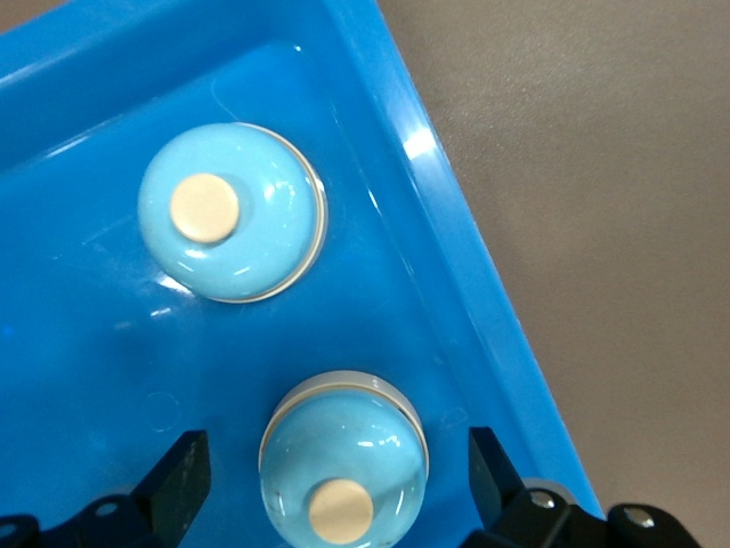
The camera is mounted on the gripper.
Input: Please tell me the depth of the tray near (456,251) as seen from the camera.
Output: roughly 5.6 inches
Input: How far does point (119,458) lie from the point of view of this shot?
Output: roughly 7.0 inches
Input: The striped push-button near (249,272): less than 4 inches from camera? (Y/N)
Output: I can't find the striped push-button in this picture.
